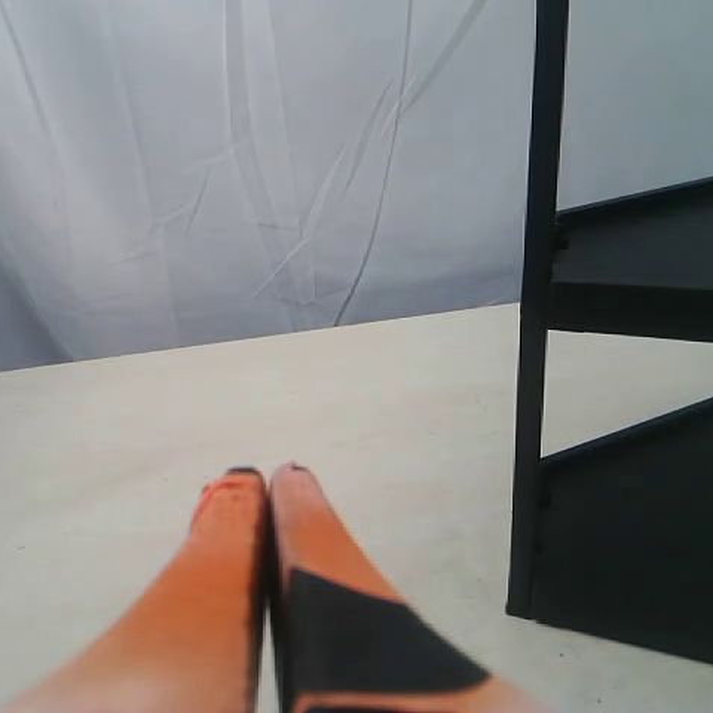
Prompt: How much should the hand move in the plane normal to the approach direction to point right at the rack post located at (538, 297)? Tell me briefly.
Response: You'd move 4.4 inches to the right and 1.0 inches down.

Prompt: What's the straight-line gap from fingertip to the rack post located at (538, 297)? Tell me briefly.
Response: 8.6 inches, roughly.

